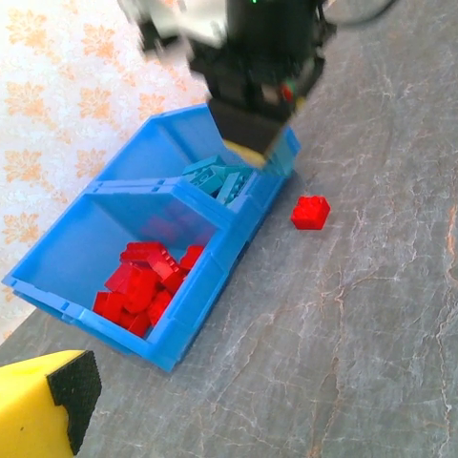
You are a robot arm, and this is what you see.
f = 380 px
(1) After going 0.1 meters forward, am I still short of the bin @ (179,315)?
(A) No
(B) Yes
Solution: (B)
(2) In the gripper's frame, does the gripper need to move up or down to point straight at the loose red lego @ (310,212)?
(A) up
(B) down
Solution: (B)
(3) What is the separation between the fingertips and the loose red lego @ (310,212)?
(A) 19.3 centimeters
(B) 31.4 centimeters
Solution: (B)
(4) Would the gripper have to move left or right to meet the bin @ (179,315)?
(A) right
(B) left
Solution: (B)
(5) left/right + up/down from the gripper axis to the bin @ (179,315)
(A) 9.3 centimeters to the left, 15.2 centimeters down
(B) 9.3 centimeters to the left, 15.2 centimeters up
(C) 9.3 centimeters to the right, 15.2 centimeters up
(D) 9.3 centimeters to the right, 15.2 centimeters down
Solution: (A)
